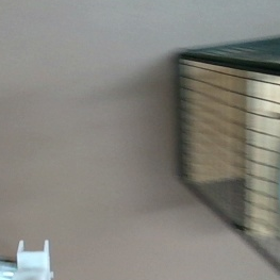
Prompt: Does the point at <247, 21> sit beyond the 33cm mark from the camera? True or false?
Response: true

Prompt: Does the point at <162, 203> sit beyond the 80cm mark from the camera? True or false?
Response: false

Prompt: Does the point at <170, 71> sit beyond the 90cm mark from the camera? True or false?
Response: false

Prompt: Does the point at <259, 138> sit beyond the 78cm mark from the camera? True or false?
Response: false

Prompt: Does the point at <162, 163> sit beyond the 80cm mark from the camera? True or false?
Response: false

Prompt: Does the point at <237, 241> sit beyond the 40cm mark from the camera? True or false?
Response: true

